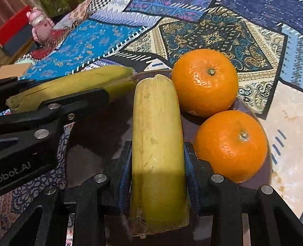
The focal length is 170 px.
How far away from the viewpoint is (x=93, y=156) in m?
0.153

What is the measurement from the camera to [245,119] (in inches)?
4.66

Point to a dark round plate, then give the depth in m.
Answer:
(96, 138), 0.160 m

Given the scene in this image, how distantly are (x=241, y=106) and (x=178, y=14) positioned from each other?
0.229 metres

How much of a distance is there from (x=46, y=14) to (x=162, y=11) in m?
1.511

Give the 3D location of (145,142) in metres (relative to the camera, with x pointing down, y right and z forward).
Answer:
(0.011, -0.004, 0.098)

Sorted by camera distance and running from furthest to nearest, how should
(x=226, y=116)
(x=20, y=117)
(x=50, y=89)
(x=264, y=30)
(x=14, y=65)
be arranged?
(x=14, y=65), (x=264, y=30), (x=226, y=116), (x=50, y=89), (x=20, y=117)

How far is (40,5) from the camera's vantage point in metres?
1.006

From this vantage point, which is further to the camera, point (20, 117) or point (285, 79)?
point (285, 79)

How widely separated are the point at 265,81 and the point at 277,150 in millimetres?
97

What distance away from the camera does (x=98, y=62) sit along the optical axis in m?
0.232

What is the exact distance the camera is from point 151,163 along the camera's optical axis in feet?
0.296

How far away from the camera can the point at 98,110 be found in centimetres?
11.7

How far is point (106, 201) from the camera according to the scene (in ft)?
0.226

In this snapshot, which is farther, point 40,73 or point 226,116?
point 40,73

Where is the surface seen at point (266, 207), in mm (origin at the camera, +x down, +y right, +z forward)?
(38, 49, 53)

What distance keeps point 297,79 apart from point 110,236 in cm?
29.4

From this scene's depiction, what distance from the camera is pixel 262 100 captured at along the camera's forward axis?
17.4cm
